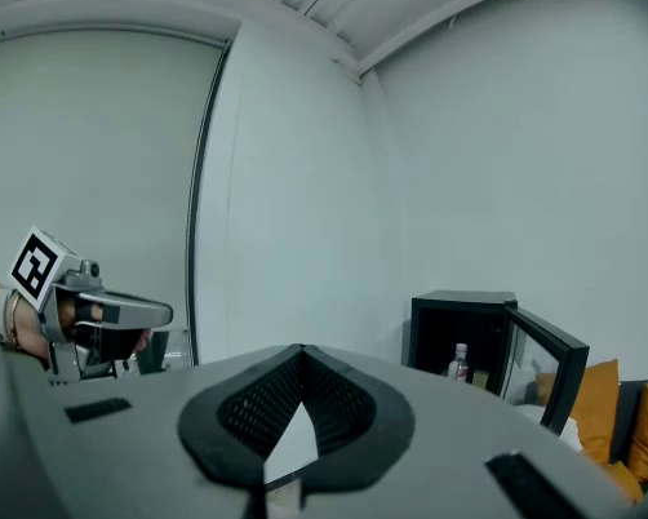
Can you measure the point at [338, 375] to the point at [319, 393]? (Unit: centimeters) approx. 2.2 cm
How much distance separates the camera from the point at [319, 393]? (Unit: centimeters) approx. 8.8 cm
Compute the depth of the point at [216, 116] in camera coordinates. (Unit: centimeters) approx. 58.6 cm
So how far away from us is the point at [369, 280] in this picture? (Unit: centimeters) approx. 113.8 cm
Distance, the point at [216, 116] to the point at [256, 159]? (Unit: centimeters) approx. 23.8 cm
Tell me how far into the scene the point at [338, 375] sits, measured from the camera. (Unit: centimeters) approx. 7.8 cm
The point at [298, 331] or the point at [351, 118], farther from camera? the point at [351, 118]
